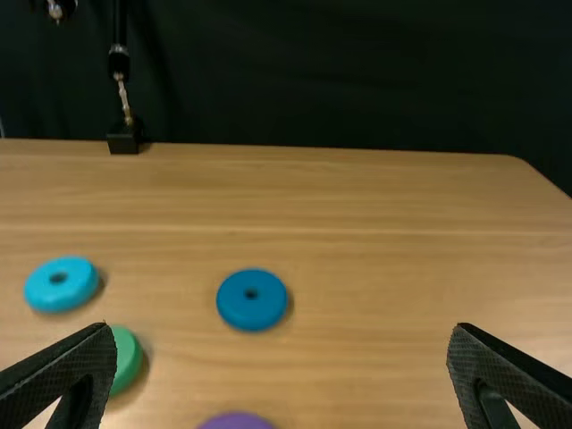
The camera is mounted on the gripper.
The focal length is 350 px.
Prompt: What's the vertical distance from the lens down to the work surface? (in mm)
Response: around 275 mm

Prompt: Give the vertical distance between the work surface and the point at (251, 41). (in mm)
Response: around 153 mm

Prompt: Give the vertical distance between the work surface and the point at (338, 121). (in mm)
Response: around 21 mm

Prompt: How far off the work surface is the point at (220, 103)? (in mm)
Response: around 42 mm

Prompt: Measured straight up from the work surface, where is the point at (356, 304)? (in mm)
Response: around 0 mm

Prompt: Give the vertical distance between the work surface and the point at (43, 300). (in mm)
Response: around 18 mm

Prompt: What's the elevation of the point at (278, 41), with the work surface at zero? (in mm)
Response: around 155 mm

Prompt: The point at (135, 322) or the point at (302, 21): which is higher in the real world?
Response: the point at (302, 21)

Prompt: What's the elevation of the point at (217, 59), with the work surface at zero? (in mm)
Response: around 121 mm

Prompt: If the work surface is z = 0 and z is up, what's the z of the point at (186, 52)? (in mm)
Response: around 130 mm

